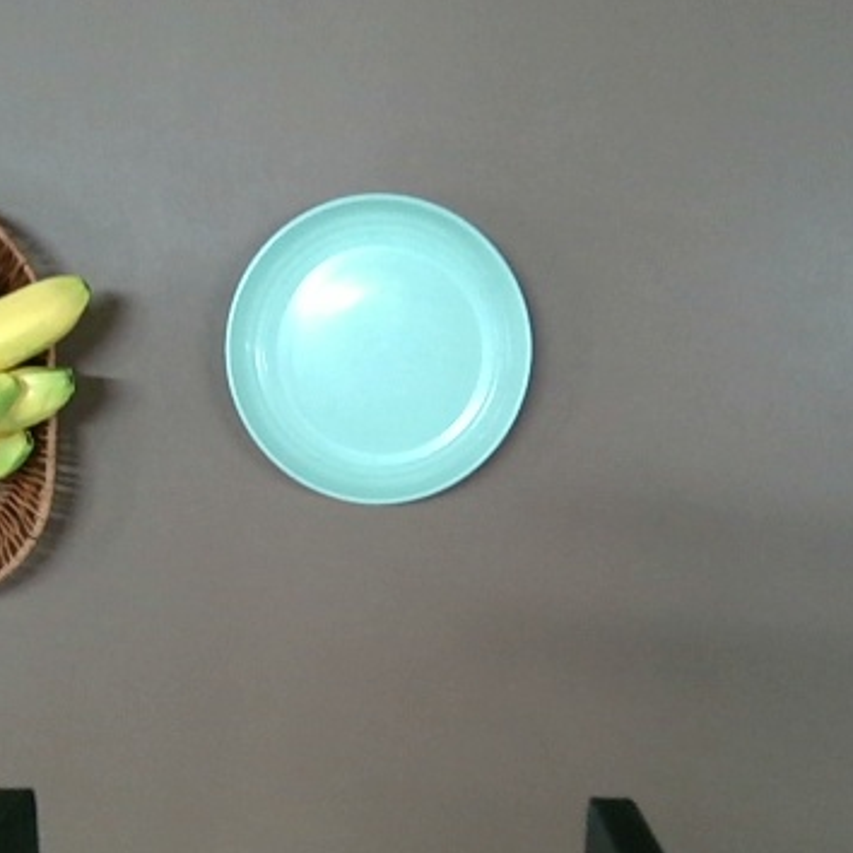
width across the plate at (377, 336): 20 cm
